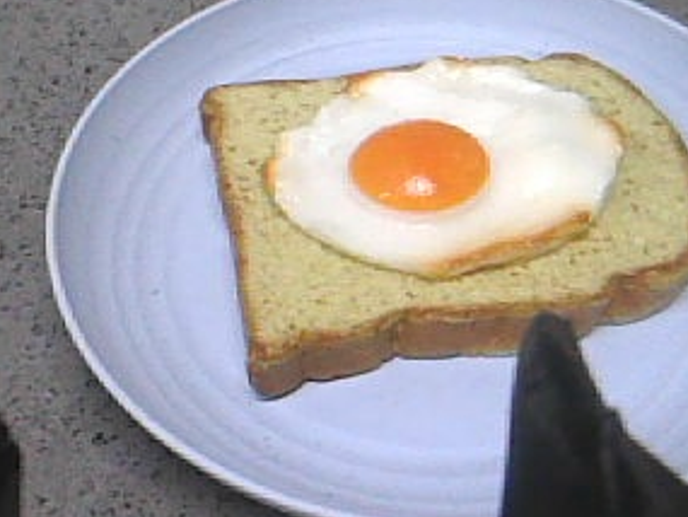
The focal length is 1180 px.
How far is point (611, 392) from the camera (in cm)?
32.8
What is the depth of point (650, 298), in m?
0.335
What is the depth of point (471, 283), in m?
0.330
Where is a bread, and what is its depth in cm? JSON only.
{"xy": [327, 315], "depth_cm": 32.4}
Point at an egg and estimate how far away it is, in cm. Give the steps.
Pixel: (452, 167)
Edge pixels: (276, 202), (619, 131)
Span in pixels = sqrt((619 - 276)^2 + (202 - 131)^2) = 350 px
Actual span ≈ 10.5 cm
Depth = focal length * actual span / span in pixels = 1180 * 10.5 / 350 = 35.4 cm
